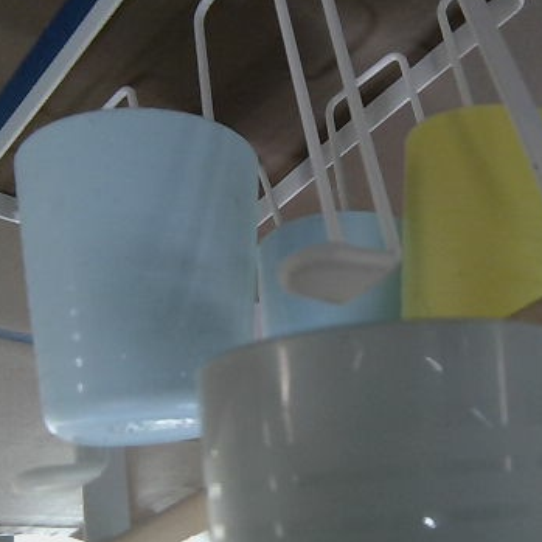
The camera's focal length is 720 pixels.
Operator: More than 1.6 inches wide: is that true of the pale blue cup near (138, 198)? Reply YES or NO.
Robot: YES
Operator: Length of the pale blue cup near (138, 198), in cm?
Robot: About 9.6 centimeters, I think.
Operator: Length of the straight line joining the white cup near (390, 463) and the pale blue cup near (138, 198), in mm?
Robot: My estimate is 115 millimeters.
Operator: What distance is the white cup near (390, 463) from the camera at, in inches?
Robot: It's about 4.2 inches away.
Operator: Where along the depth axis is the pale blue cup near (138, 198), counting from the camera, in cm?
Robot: 19.2 centimeters, roughly.
